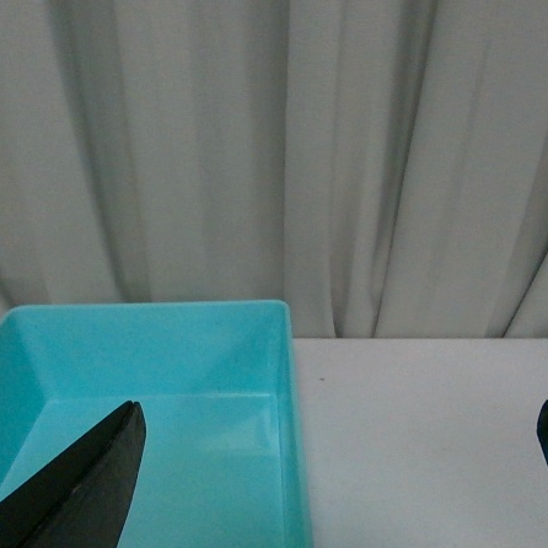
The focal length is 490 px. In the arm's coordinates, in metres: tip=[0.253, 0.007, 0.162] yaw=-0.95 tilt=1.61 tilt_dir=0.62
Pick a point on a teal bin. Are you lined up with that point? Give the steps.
Teal bin: at (290, 367)
Where the gripper would land if lowered vertically: below the picture
Error right in the picture ≈ -0.004 m
Error up in the picture ≈ 0.216 m
Picture right, in the arm's axes = (cos(yaw), sin(yaw)) = (cos(-0.95), sin(-0.95)) = (0.582, -0.813)
Picture up, in the arm's axes = (-sin(yaw), cos(yaw)) = (0.813, 0.582)
Move = error right * picture right + error up * picture up = -0.004 * (0.582, -0.813) + 0.216 * (0.813, 0.582) = (0.173, 0.129) m
Goal = tip + move = (0.253, 0.007) + (0.173, 0.129) = (0.426, 0.136) m
Distance to move = sqrt(0.173^2 + 0.129^2) = 0.216 m
Lined up (within 0.02 m)? 0.216 >= 0.02, so no
